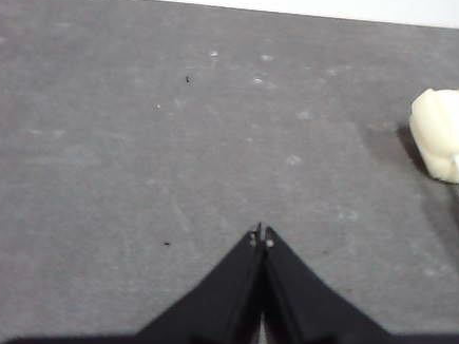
Are my fingertips within 20 inches of the sponge? Yes.
